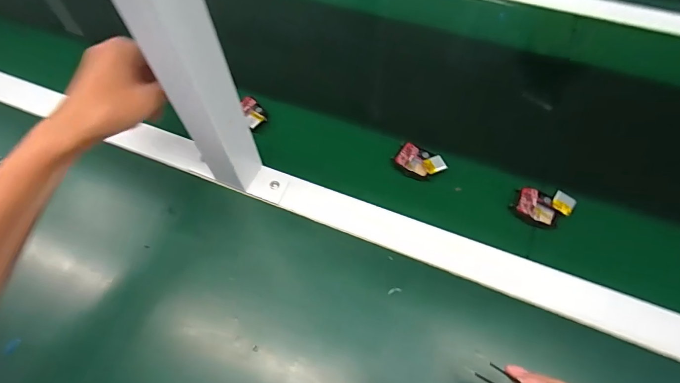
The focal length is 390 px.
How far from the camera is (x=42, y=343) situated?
39.7cm

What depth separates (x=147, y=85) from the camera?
1.184 ft

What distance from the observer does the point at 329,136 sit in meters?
0.533

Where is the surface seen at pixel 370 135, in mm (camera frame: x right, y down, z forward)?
(42, -77, 543)

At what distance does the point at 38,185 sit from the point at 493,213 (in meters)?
0.418

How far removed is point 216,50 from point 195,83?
32 mm

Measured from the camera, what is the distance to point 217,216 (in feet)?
1.820

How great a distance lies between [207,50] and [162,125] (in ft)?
0.444

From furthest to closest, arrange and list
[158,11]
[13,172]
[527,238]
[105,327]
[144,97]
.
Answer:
1. [105,327]
2. [527,238]
3. [144,97]
4. [13,172]
5. [158,11]

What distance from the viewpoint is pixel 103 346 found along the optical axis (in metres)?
0.494

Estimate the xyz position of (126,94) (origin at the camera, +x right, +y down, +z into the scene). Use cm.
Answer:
(-18.7, -8.5, 34.3)

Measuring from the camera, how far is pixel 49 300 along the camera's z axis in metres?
0.389

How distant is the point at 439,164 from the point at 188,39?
279mm

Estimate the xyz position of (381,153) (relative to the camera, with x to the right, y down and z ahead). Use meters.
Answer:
(0.056, -0.052, 0.532)

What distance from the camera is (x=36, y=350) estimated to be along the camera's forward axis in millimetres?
390

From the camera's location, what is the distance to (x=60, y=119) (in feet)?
1.033

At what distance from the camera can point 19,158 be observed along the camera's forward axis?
291mm

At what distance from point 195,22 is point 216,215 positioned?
32.5 centimetres

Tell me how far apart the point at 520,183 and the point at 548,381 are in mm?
229

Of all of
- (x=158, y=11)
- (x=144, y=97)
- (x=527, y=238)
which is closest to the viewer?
(x=158, y=11)

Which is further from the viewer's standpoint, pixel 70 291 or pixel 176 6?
pixel 70 291

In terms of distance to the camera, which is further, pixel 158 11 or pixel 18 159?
pixel 18 159

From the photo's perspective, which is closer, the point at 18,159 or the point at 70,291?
the point at 18,159
